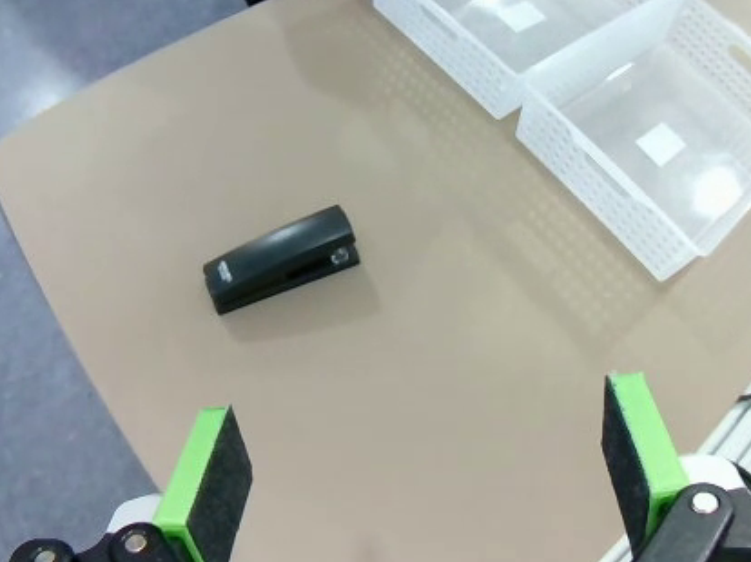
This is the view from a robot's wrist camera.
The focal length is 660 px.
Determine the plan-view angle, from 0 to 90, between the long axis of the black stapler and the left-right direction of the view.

approximately 26 deg

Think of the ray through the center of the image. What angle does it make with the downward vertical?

approximately 26 deg

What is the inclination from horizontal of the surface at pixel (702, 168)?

approximately 0 deg

